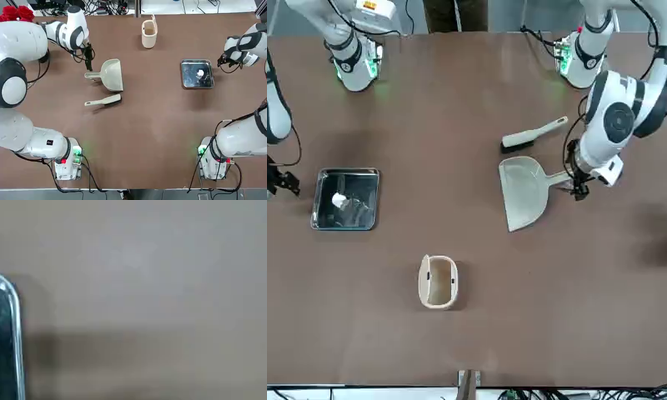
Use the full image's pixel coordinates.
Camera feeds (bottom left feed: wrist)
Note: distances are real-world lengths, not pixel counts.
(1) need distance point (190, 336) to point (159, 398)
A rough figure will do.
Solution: 6 centimetres.
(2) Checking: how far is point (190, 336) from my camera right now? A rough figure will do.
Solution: 23 centimetres.
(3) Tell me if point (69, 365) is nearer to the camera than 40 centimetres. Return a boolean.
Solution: True
